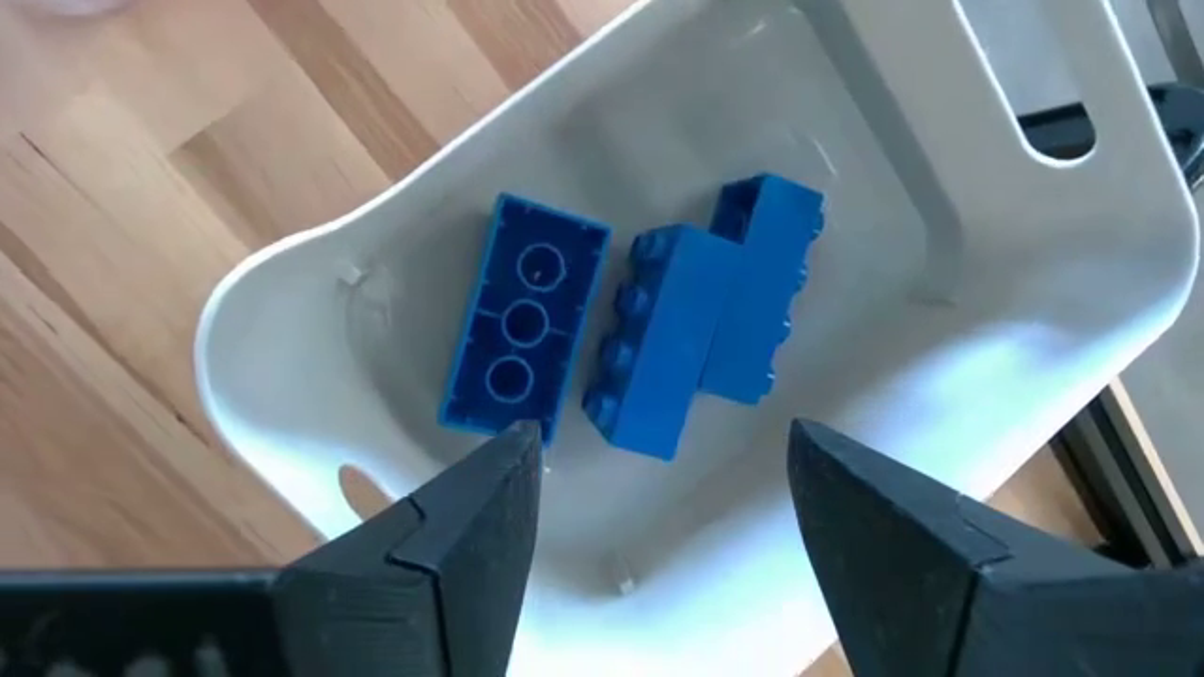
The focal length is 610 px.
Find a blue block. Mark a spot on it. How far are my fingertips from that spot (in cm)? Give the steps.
Where the fingertips would meet: pixel (672, 444), depth ≈ 10.9 cm
Blue block: pixel (546, 251), depth ≈ 16.7 cm
Forward = object depth - fingertip depth = 16.7 - 10.9 = 5.8 cm
Right of the fingertips ≈ -2.9 cm
Down from the fingertips ≈ -4.3 cm
Straight-line distance = √(forward² + right² + down²) = √(5.8² + (-2.9)² + (-4.3)²) = 7.8 cm
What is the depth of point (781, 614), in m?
0.15
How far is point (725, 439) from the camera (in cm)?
21.5
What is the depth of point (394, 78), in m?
0.18
